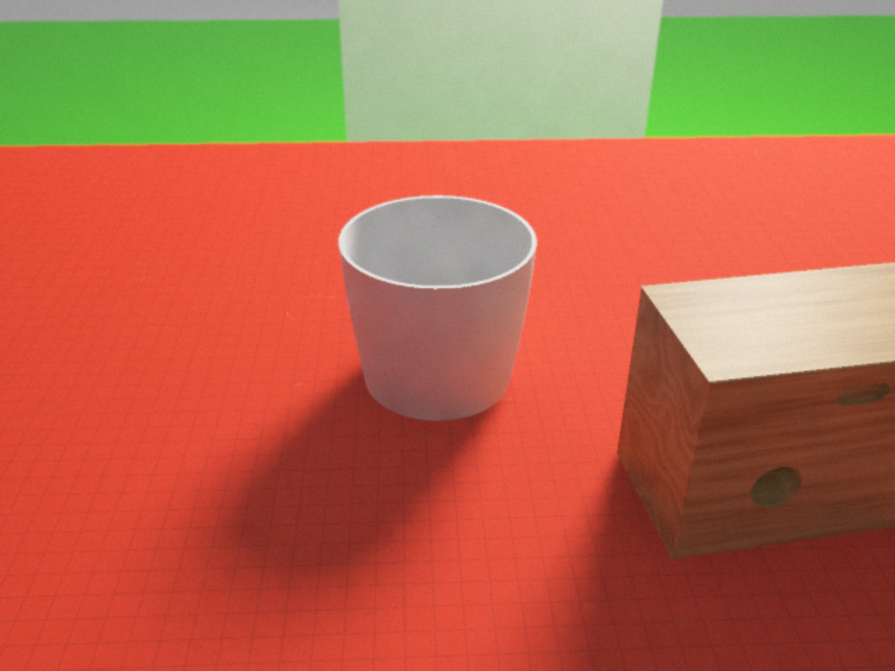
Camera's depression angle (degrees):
34
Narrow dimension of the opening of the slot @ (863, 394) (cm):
0.9
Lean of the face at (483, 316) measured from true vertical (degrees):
4
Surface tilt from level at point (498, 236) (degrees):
86
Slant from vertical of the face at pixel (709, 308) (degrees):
90
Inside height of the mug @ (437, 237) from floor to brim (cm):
7.4
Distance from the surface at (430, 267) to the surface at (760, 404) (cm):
19.6
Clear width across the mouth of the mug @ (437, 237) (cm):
8.5
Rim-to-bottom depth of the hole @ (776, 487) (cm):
1.2
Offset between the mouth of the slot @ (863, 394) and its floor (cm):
0.3
